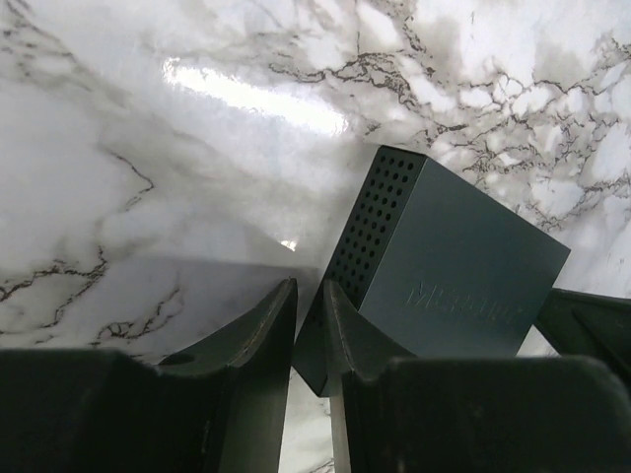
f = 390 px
1. I want to know how far the spot at [267, 205] is from the camera.
5.3 inches
2. Quick one: depth of the spot at [302, 94]?
5.0 inches
3. Give the depth of the spot at [29, 317] relative to the camera.
4.1 inches
4. Depth of the spot at [514, 210] from the viewer?
9.0 inches
5. Please tell me the depth of the spot at [300, 164] as seen from the camera.
5.4 inches
6. Is the spot at [279, 210] farther from the camera than the spot at [524, 348], or is it the other way around?
The spot at [524, 348]
7. The spot at [302, 94] to the spot at [514, 210], how far?
6.4 inches
